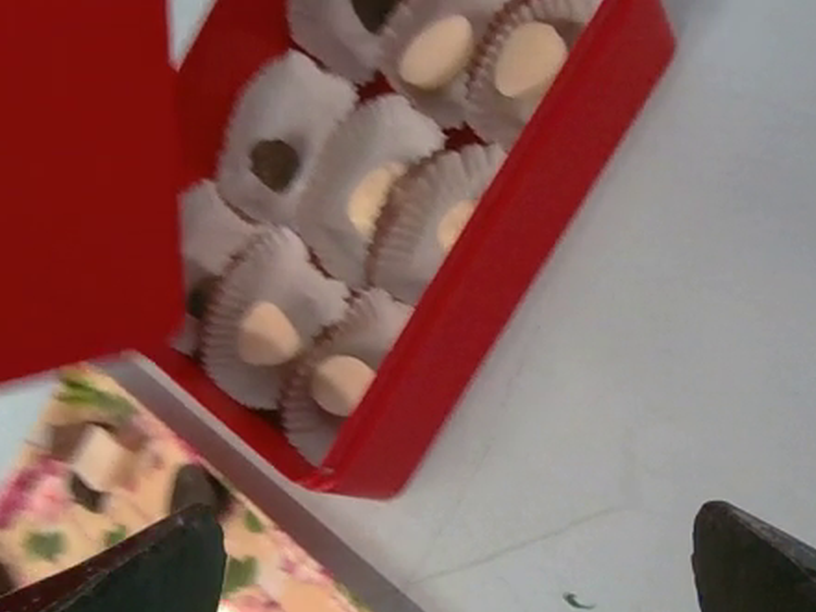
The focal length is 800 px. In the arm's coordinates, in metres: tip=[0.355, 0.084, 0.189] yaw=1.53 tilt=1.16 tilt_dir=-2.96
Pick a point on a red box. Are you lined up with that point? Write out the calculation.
Red box: at (596, 98)
Spot straight below the gripper: (676, 561)
Offset right in the picture: about -0.008 m
Offset up in the picture: about 0.177 m
Picture right, in the arm's axes = (cos(yaw), sin(yaw)) = (cos(1.53), sin(1.53)) = (0.041, 0.999)
Picture up, in the arm's axes = (-sin(yaw), cos(yaw)) = (-0.999, 0.041)
Move = offset right * picture right + offset up * picture up = -0.008 * (0.041, 0.999) + 0.177 * (-0.999, 0.041) = (-0.177, -0.001) m
New position = tip + move = (0.355, 0.084) + (-0.177, -0.001) = (0.178, 0.083) m
Length of the move = sqrt((-0.177)^2 + (-0.001)^2) = 0.177 m
Lined up (within 0.02 m)? 0.177 >= 0.02, so no
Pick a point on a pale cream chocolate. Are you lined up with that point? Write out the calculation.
Pale cream chocolate: at (437, 56)
Spot straight below the gripper: (676, 561)
Offset right in the picture: about -0.090 m
Offset up in the picture: about 0.238 m
Picture right, in the arm's axes = (cos(yaw), sin(yaw)) = (cos(1.53), sin(1.53)) = (0.041, 0.999)
Picture up, in the arm's axes = (-sin(yaw), cos(yaw)) = (-0.999, 0.041)
Move = offset right * picture right + offset up * picture up = -0.090 * (0.041, 0.999) + 0.238 * (-0.999, 0.041) = (-0.241, -0.080) m
New position = tip + move = (0.355, 0.084) + (-0.241, -0.080) = (0.114, 0.004) m
Length of the move = sqrt((-0.241)^2 + (-0.080)^2) = 0.254 m
Lined up (within 0.02 m)? 0.254 >= 0.02, so no
